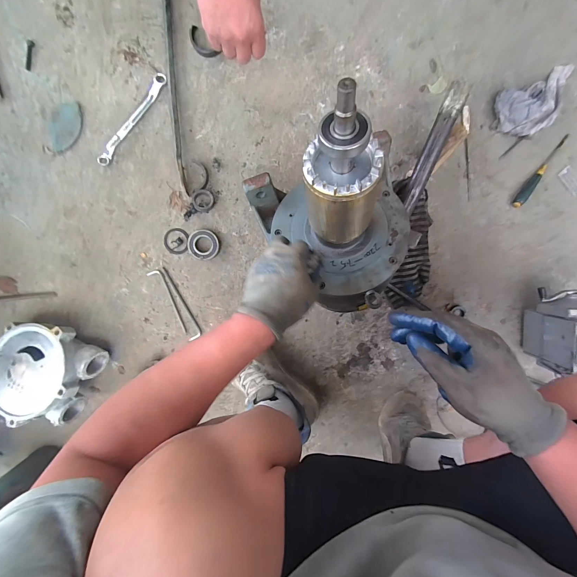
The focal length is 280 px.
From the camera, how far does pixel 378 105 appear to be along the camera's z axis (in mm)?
602

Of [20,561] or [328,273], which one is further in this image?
[328,273]

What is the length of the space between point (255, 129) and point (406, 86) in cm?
33.7

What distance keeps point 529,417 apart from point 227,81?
74.4 cm

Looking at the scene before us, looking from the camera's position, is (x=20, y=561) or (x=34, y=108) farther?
(x=34, y=108)

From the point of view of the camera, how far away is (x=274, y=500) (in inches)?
8.60

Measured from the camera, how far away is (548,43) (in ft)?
1.931

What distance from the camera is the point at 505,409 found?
0.264 metres

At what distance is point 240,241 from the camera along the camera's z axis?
0.636 m

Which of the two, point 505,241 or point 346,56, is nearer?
point 346,56

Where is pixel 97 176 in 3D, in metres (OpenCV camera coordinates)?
(-0.425, -0.249, 0.619)

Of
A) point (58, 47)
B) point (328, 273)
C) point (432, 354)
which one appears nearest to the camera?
point (432, 354)

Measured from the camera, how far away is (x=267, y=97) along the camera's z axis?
0.596 meters

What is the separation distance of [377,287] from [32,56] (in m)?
0.842

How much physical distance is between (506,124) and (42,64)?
3.217ft

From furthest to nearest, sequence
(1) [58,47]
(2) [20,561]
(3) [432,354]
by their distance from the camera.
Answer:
(1) [58,47] > (3) [432,354] > (2) [20,561]

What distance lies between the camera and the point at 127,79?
1.923 ft

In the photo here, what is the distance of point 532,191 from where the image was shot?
2.008 ft

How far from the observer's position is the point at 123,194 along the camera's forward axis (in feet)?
2.043

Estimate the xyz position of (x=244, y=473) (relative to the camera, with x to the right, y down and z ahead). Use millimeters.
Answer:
(-35, 148, 224)

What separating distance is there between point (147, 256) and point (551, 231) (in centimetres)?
93.6

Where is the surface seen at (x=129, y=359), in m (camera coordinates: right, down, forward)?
(-0.379, 0.169, 0.669)

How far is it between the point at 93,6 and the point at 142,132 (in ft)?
0.853
